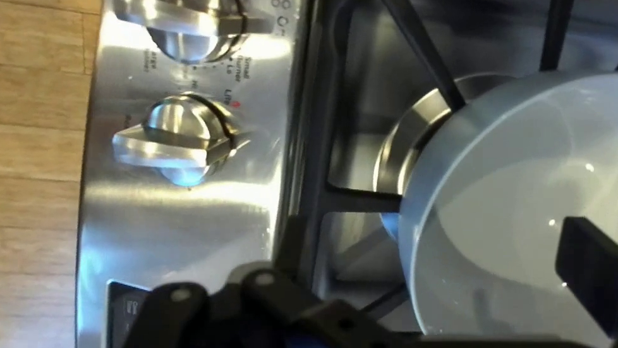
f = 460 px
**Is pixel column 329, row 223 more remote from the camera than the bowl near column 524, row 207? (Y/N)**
Y

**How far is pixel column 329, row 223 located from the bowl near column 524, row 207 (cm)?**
14.1 centimetres

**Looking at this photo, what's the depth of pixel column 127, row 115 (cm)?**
28.6 centimetres

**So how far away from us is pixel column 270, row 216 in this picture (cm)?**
28.5 centimetres

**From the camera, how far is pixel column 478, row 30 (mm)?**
315 millimetres

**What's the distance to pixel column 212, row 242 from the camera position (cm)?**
30.0 centimetres

